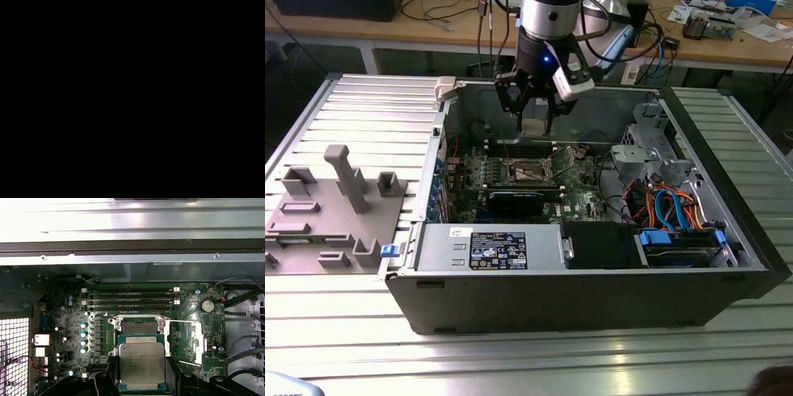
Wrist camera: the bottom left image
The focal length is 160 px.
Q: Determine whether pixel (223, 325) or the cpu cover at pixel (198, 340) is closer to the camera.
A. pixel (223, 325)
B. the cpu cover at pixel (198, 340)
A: B
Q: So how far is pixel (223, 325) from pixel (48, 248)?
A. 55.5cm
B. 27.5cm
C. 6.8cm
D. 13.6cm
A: B
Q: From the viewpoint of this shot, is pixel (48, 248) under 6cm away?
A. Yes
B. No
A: B
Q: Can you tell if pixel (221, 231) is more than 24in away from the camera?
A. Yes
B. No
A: B
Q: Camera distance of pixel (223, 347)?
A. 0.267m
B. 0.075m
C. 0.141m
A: A
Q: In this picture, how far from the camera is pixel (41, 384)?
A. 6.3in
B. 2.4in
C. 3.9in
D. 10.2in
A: D
